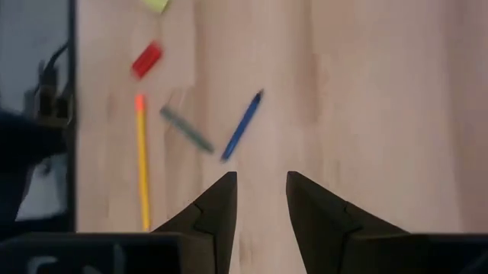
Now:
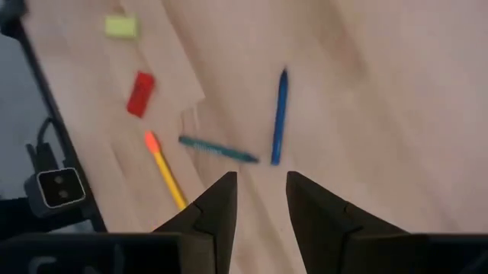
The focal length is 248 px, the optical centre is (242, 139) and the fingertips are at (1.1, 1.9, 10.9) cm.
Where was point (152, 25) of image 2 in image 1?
[178, 10]
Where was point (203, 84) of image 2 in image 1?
[197, 75]
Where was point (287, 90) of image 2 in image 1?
[256, 107]
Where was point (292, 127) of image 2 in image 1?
[248, 135]
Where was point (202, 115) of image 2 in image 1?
[187, 98]
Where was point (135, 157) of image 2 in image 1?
[122, 109]
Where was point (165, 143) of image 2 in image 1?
[149, 109]
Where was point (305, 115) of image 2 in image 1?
[261, 131]
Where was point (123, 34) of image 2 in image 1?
[153, 6]
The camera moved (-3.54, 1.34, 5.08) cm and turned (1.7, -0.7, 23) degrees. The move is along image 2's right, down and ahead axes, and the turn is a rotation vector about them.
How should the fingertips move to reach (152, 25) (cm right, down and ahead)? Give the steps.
In image 1: (178, 10)
Lens distortion: small
With the camera's turn undone = (178, 10) rotated by (-1.7, 0.7, -23) degrees = (139, 53)
Disparity in y = 53 − 25 = 28 px
Pixels from centre = 53 − 139 = -86 px
Depth = (focal length × move down − pixels from centre × move ahead) ÷ disparity = (248 × 1.34 − (-86) × 5.08) ÷ 28 = (332.32 − (-436.88)) ÷ 28 = 769.2 ÷ 28 = 27.5 cm
Right of the camera = (x − centre x) × depth ÷ focal length = (152 − 242) × 27.5 ÷ 248 = -10.0 cm
Down from the camera = (y − centre y) × depth ÷ focal length = (25 − 139) × 27.5 ÷ 248 = -12.6 cm
Offset = (right, down, depth) − fingertips = (-10.0, -12.6, 27.5) − (1.1, 1.9, 10.9) = (-11.1, -14.5, 16.6) cm
Is that point where the fingertips would close? no
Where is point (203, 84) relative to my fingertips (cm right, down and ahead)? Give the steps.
In image 1: (197, 75)
Lens distortion: small
With the camera's turn undone = (197, 75) rotated by (-1.7, 0.7, -23) degrees = (181, 105)
Disparity in x = 181 − 203 = -22 px
Pixels from centre = 181 − 242 = -61 px
Depth = (focal length × move right − pixels from centre × move ahead) ÷ disparity = (248 × (-3.54) − (-61) × 5.08) ÷ (-22) = (-877.92 − (-309.88)) ÷ (-22) = -568.04 ÷ (-22) = 25.8 cm
Right of the camera = (x − centre x) × depth ÷ focal length = (203 − 242) × 25.8 ÷ 248 = -4.1 cm
Down from the camera = (y − centre y) × depth ÷ focal length = (84 − 139) × 25.8 ÷ 248 = -5.7 cm
Offset = (right, down, depth) − fingertips = (-4.1, -5.7, 25.8) − (1.1, 1.9, 10.9) = (-5.2, -7.6, 14.9) cm
Is that point where the fingertips would close? no
